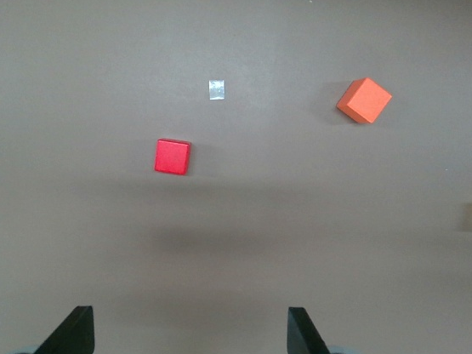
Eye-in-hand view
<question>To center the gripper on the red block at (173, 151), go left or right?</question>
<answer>left</answer>
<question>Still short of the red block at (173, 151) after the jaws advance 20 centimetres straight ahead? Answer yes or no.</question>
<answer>yes</answer>
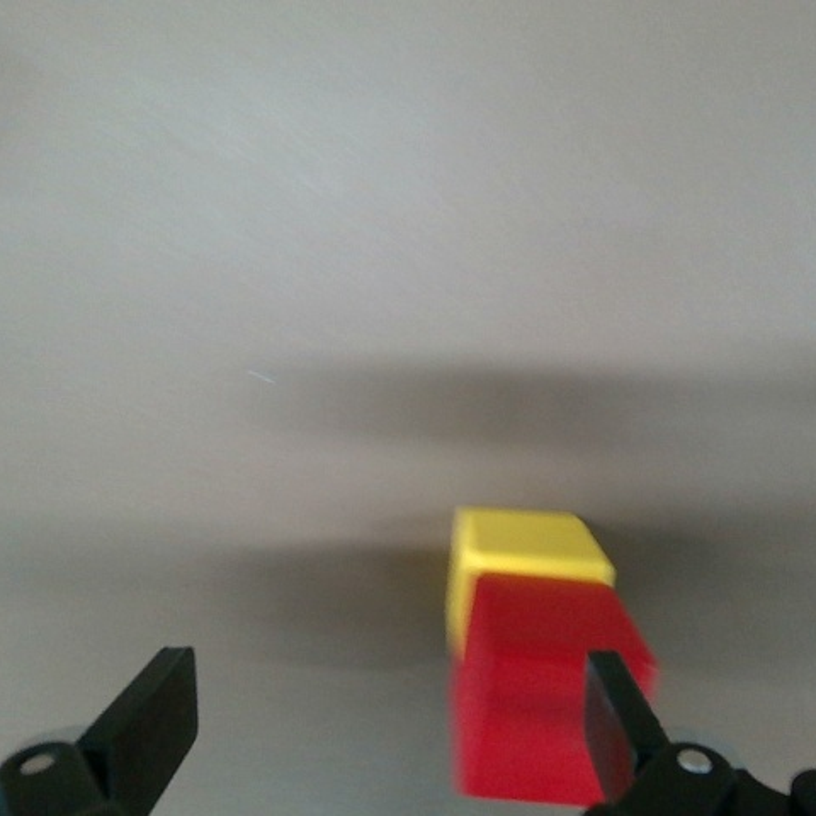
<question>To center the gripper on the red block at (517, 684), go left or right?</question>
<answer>right</answer>
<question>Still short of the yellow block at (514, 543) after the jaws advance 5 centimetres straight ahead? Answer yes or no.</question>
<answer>yes</answer>
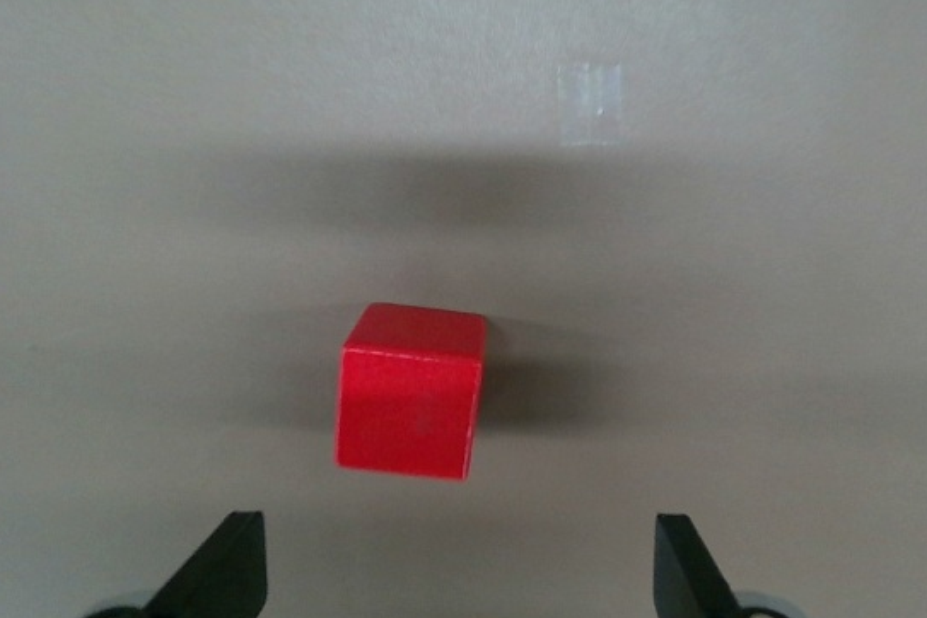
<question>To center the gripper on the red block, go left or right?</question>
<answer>left</answer>
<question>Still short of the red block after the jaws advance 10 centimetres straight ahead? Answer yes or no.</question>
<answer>no</answer>
